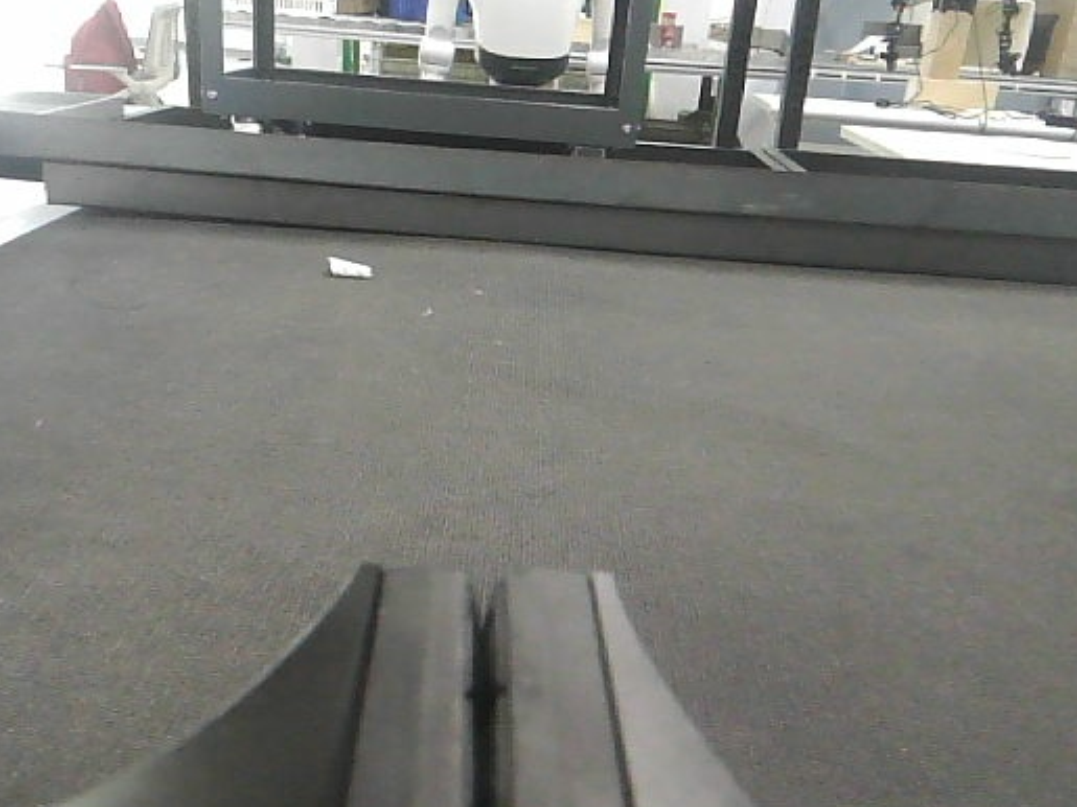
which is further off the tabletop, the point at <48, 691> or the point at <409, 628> point at <409, 628>
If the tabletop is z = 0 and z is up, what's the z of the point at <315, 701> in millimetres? 156
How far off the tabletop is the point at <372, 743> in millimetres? 155
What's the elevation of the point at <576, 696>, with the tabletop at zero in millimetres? 155
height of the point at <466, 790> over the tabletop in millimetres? 156
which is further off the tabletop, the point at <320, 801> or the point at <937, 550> point at <320, 801>
